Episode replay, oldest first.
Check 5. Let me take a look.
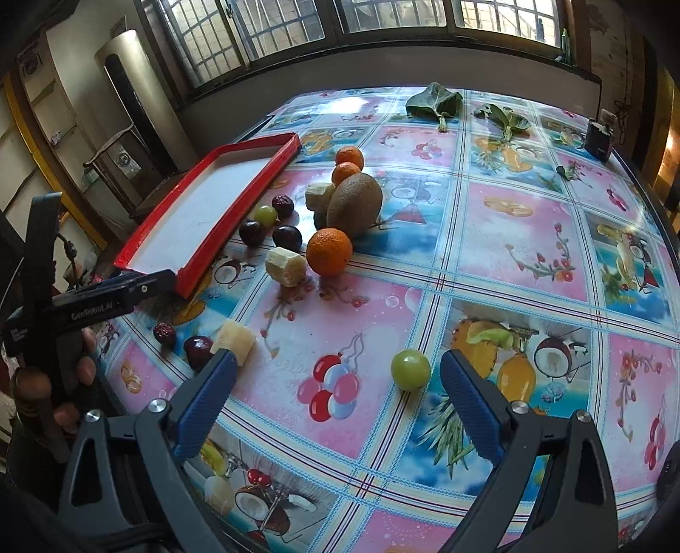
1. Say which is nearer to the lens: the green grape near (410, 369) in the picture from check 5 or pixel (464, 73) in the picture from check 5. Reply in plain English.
The green grape near (410, 369) in the picture from check 5, by the look of it.
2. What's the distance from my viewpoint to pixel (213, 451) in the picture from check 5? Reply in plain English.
Its depth is about 13.3 centimetres.
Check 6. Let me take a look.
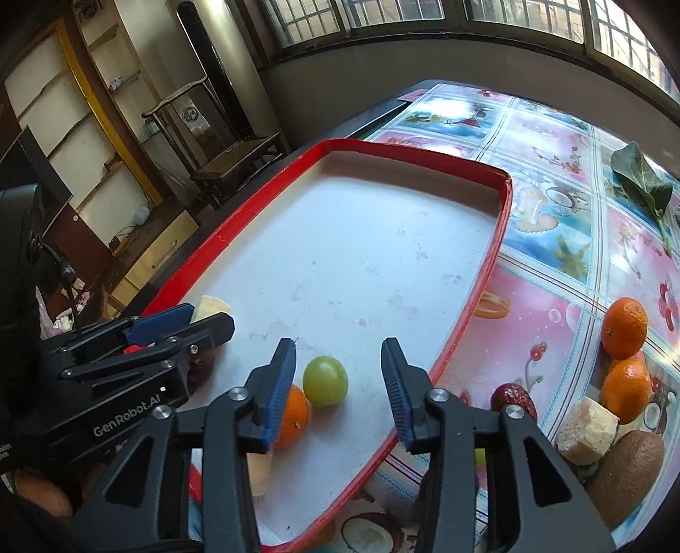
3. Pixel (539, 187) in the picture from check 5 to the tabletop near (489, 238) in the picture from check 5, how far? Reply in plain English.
approx 12.1 centimetres
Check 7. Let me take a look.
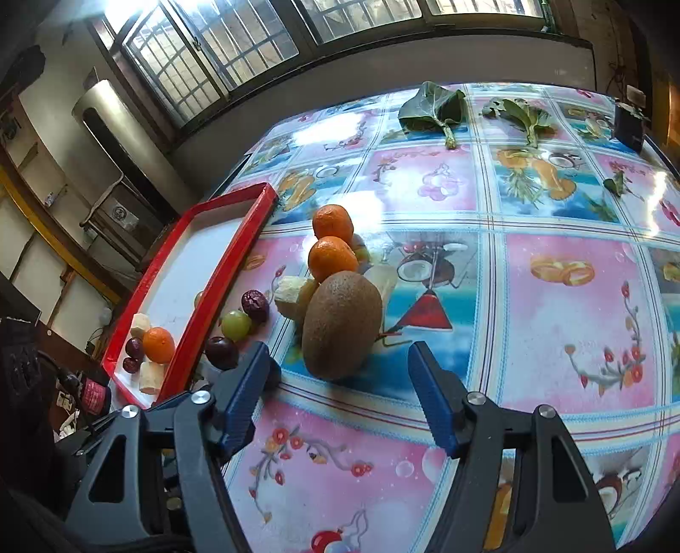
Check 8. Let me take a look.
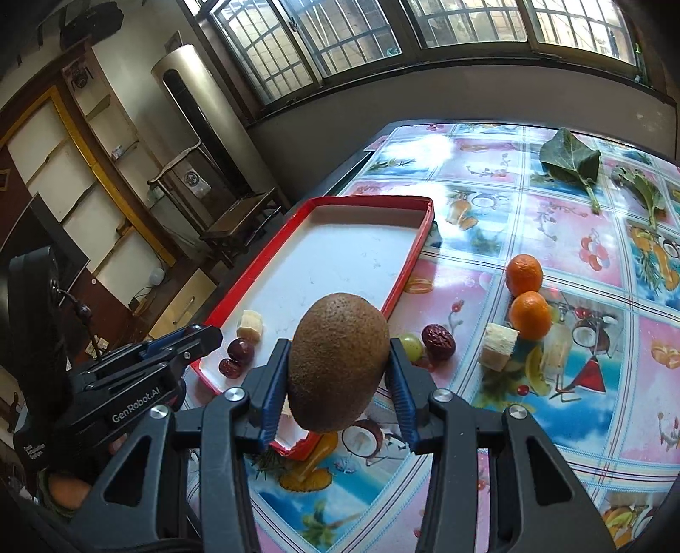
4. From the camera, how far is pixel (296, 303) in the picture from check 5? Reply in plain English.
Maybe 19.8 centimetres.
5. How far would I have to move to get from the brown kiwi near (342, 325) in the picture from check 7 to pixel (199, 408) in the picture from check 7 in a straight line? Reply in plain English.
Close to 7.8 centimetres.
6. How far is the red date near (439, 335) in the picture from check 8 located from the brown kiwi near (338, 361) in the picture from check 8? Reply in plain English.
That's roughly 12.1 centimetres.
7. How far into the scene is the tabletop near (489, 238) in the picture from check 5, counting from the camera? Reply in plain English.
The camera is 19.1 centimetres from the tabletop near (489, 238) in the picture from check 5.
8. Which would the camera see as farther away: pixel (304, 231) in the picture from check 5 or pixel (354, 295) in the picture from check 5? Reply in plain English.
pixel (304, 231) in the picture from check 5
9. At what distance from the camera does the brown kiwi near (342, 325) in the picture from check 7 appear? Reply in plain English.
Roughly 12.7 centimetres.
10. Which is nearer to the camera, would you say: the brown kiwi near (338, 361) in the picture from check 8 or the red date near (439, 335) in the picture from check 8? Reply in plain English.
The brown kiwi is nearer the lens.
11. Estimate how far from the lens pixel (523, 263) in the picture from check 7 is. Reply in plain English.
Approximately 14.1 centimetres.
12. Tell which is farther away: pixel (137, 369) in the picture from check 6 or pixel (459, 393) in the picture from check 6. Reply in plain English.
Looks like pixel (459, 393) in the picture from check 6.
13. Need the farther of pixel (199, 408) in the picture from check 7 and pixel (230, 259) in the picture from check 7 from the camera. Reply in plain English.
I think pixel (230, 259) in the picture from check 7.
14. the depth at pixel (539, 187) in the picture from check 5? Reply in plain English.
Estimated at 21.2 centimetres.
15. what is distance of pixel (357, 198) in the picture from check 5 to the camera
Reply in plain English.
Looks like 19.7 centimetres.
